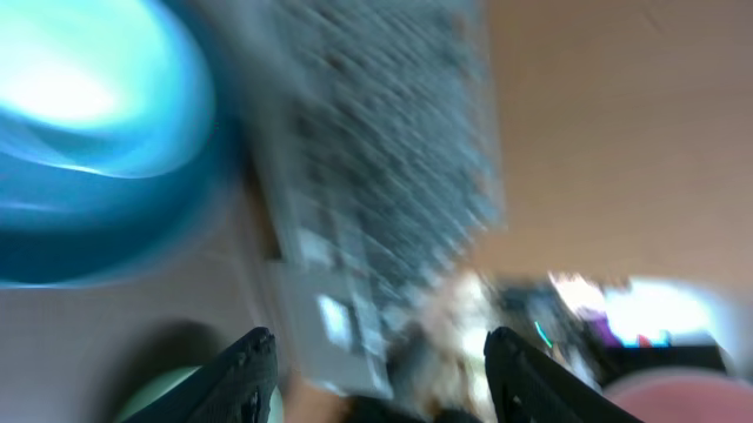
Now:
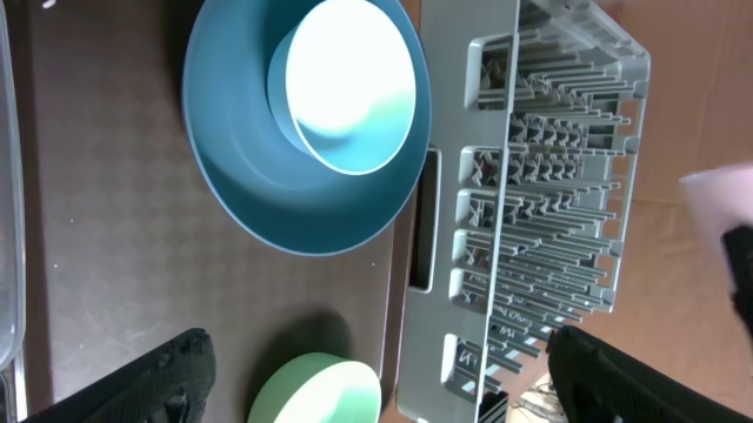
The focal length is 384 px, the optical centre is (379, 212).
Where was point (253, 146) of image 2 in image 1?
out of view
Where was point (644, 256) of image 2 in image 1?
[521, 169]
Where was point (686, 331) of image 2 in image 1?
[568, 225]
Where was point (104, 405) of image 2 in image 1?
on the gripper
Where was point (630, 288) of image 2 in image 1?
[517, 201]
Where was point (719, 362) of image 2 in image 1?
[596, 242]
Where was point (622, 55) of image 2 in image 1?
out of view
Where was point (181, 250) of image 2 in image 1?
out of view
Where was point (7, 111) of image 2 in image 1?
out of view
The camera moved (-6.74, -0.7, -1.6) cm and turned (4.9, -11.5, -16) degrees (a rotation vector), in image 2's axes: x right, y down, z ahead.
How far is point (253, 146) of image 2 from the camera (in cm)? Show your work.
Match in image 1: out of view, so can't triangulate
Depth ≈ 27.0 cm
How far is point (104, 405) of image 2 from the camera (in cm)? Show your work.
Match in image 1: it moves with the camera, so can't triangulate
Depth ≈ 6.1 cm
